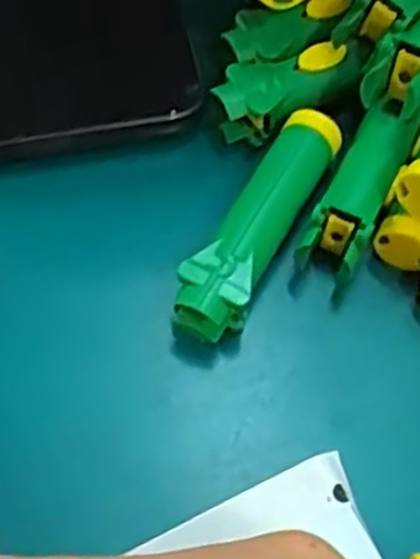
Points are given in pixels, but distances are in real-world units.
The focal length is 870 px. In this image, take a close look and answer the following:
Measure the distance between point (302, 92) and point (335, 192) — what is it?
3.9 cm

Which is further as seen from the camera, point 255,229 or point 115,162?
point 115,162

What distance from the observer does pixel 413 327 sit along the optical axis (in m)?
0.27

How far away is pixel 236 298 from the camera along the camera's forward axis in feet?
0.81

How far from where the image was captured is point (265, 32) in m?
0.30

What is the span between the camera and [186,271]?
252 millimetres

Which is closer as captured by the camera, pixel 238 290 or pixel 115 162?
pixel 238 290

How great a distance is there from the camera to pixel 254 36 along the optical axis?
0.983ft

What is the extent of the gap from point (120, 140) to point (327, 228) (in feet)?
0.25

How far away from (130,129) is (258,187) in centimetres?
4.8

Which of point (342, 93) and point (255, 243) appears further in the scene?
point (342, 93)

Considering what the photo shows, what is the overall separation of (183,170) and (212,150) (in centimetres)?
1.2

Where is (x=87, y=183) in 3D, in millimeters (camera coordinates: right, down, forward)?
(-41, -32, 294)

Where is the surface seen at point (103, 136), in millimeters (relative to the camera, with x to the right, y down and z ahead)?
(-35, -46, 287)

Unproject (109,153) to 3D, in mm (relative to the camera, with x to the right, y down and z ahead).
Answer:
(-33, -41, 291)

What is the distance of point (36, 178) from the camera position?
291mm

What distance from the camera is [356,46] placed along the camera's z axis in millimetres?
296

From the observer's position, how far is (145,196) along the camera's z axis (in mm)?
299

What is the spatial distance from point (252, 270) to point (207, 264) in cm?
1.3

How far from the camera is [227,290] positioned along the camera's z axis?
0.814 feet
